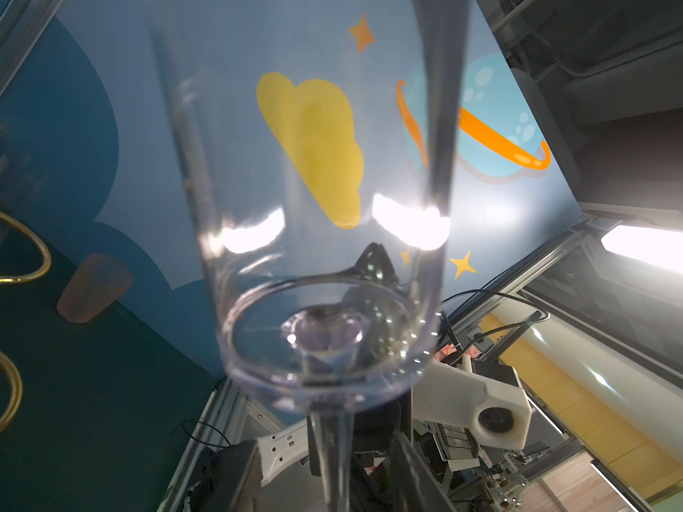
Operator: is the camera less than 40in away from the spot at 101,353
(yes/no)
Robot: Yes.
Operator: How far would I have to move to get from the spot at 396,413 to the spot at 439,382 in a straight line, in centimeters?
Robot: That's roughly 4.3cm.
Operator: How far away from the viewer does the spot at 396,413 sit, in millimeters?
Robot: Looks like 166mm.
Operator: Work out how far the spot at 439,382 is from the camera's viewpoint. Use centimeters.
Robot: About 19.3cm.
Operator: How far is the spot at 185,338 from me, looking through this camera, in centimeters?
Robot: The spot at 185,338 sits about 71.4cm away.
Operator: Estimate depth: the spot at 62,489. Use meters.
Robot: Estimated at 0.338m.
